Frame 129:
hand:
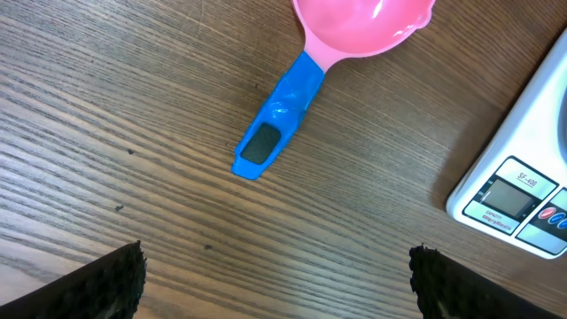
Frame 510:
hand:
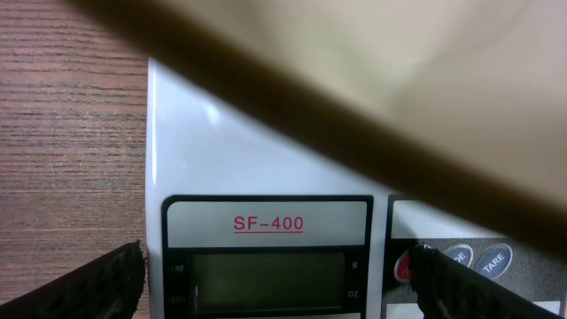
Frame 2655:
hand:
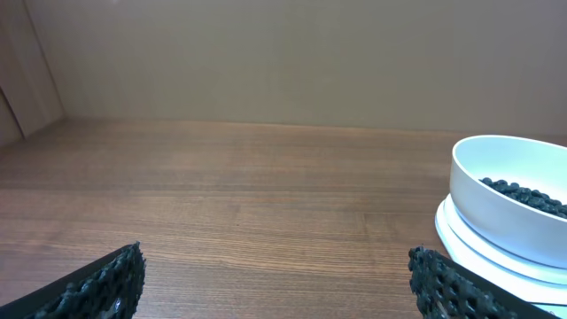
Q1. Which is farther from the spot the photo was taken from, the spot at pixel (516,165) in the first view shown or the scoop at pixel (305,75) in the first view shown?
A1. spot at pixel (516,165) in the first view shown

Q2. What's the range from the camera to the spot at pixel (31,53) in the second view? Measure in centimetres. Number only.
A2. 10.9

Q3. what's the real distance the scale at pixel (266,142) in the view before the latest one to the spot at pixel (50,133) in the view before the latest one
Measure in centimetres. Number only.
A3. 8.6

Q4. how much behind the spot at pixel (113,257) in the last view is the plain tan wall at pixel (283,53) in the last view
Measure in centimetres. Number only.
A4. 47.5

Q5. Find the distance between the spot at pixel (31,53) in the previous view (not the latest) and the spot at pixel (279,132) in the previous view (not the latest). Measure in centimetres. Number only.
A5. 10.2

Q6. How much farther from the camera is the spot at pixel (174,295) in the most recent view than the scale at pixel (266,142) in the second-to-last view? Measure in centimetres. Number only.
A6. 17.5

